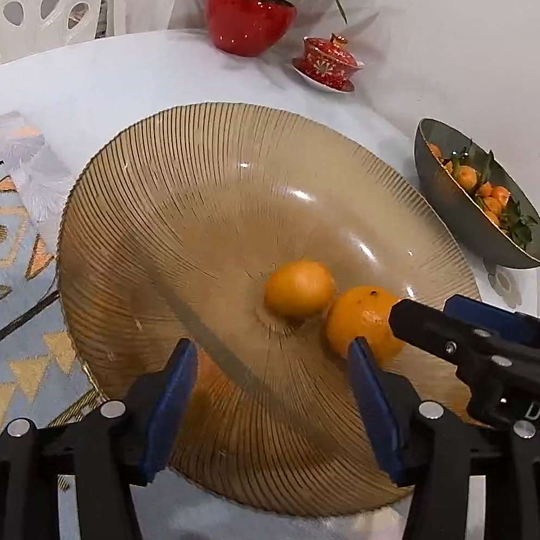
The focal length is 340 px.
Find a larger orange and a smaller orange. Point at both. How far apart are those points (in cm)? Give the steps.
Larger orange: at (360, 325), depth: about 19.4 cm
Smaller orange: at (300, 288), depth: about 19.8 cm
Gap in the image plane: about 4.2 cm
Depth gap = 19.8 - 19.4 = 0.4 cm
Straight-line distance = sqrt(gap in the image plane^2 + depth gap^2) = sqrt(4.2^2 + 0.4^2) = 4.2 cm
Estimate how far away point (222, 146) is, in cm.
23.9
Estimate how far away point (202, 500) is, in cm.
13.3
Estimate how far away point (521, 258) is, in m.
0.310
